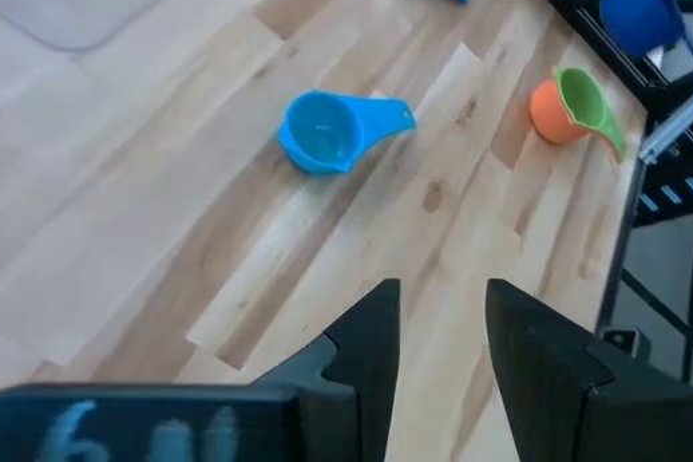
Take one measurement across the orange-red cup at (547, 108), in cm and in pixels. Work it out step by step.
Real size: about 7.7 cm
Edge pixels: (535, 89), (569, 142)
Size in the image = sqrt((569 - 535)^2 + (142 - 89)^2) = 63 px
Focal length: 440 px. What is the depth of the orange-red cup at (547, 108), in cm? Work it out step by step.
Depth = focal length * real size / size in the image = 440 * 7.7 / 63 = 53.8 cm
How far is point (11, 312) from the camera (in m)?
0.252
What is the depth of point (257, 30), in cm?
38.1
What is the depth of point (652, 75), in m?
0.696
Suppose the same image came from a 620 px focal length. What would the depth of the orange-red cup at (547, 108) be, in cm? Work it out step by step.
Depth = focal length * real size / size in the image = 620 * 7.7 / 63 = 75.8 cm
